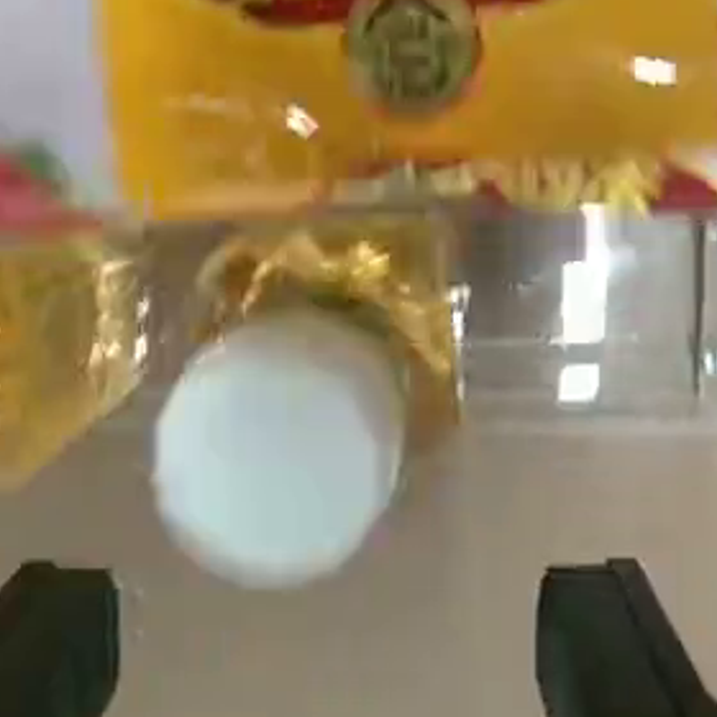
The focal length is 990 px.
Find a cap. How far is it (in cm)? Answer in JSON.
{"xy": [282, 421], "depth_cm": 15.4}
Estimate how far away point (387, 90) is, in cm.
13.0
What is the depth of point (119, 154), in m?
0.132
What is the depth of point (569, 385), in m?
0.315
